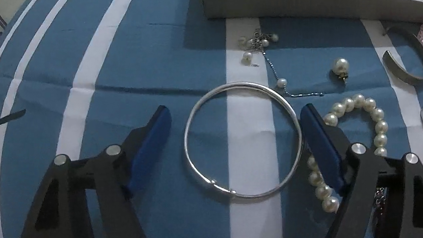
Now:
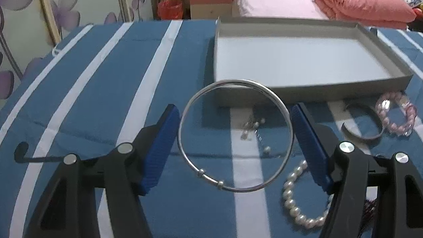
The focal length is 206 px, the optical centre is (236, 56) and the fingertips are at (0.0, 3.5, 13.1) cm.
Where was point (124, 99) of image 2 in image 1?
[92, 22]
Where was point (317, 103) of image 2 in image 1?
[350, 19]
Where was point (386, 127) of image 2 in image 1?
out of view
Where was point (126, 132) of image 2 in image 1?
[88, 63]
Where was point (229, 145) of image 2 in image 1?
[223, 73]
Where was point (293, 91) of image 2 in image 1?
out of view
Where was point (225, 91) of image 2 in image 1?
out of view
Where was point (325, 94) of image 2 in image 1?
[356, 9]
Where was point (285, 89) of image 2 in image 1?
out of view
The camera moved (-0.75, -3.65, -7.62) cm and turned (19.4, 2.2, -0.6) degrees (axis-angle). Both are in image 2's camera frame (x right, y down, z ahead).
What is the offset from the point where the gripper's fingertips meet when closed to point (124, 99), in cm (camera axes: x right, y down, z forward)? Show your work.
In image 1: (92, 22)
Lens distortion: too large to triangulate
Estimated depth ≈ 24.9 cm
Right of the camera ≈ -15.4 cm
Down from the camera ≈ 6.0 cm
Offset = (right, down, depth) − fingertips = (-15.4, 6.0, 24.9) − (0.0, 3.5, 13.1) = (-15.4, 2.5, 11.8) cm
Between the fingers? no
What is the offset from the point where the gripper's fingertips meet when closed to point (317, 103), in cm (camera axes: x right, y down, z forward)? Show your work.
In image 1: (350, 19)
Lens distortion: too large to triangulate
Estimated depth ≈ 25.5 cm
Right of the camera ≈ 10.8 cm
Down from the camera ≈ 6.3 cm
Offset = (right, down, depth) − fingertips = (10.8, 6.3, 25.5) − (0.0, 3.5, 13.1) = (10.8, 2.8, 12.4) cm
Between the fingers? no
